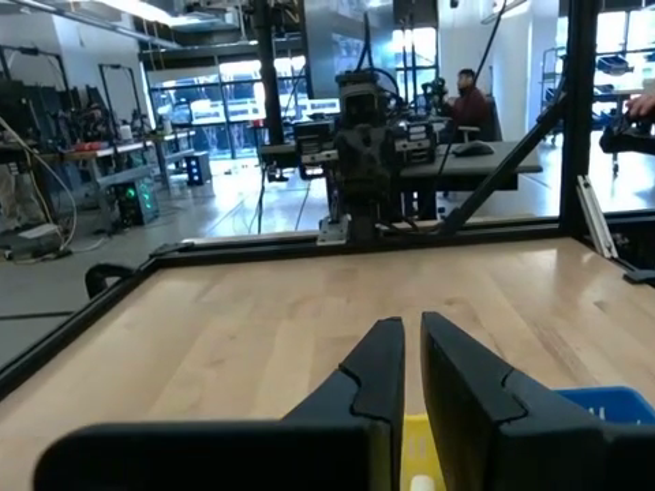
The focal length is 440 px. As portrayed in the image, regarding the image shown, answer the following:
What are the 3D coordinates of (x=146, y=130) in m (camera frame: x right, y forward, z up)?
(-1.963, 5.022, 1.260)

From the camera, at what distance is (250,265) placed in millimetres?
772

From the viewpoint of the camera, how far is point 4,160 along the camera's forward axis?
440.6cm

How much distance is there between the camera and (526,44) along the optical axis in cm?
431.0

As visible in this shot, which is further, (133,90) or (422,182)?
(133,90)

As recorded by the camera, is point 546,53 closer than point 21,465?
No

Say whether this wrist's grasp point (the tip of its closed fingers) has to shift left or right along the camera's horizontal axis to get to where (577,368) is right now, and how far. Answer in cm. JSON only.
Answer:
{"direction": "right", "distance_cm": 21.2}

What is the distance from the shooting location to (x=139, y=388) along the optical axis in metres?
0.449

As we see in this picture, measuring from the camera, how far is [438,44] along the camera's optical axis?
4153mm

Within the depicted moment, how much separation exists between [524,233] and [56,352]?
0.706m

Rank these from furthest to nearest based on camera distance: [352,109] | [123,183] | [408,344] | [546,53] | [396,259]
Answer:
[123,183] > [546,53] > [396,259] > [352,109] > [408,344]

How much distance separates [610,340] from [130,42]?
5905 millimetres

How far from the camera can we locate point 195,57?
16.379 feet

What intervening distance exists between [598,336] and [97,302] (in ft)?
2.080

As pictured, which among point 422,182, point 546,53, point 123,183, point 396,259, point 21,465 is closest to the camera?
point 21,465

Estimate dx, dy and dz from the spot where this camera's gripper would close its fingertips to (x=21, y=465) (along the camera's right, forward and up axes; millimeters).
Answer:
(-259, 256, -152)

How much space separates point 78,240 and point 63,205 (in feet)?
1.423

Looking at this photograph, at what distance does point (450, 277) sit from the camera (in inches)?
24.68

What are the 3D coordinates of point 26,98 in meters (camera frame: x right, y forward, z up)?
(-2.755, 4.309, 1.349)

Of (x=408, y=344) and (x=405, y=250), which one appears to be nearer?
(x=408, y=344)

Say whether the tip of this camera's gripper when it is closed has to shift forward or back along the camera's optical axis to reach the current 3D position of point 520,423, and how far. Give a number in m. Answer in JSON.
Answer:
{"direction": "back", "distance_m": 0.053}

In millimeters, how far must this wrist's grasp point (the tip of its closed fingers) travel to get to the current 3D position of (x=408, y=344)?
372

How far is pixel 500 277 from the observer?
60.7cm

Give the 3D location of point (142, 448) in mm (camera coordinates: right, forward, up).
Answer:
(-15, 37, -17)

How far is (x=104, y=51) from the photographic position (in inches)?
199.68

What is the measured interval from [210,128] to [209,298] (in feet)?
15.815

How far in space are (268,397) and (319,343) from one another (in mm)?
99
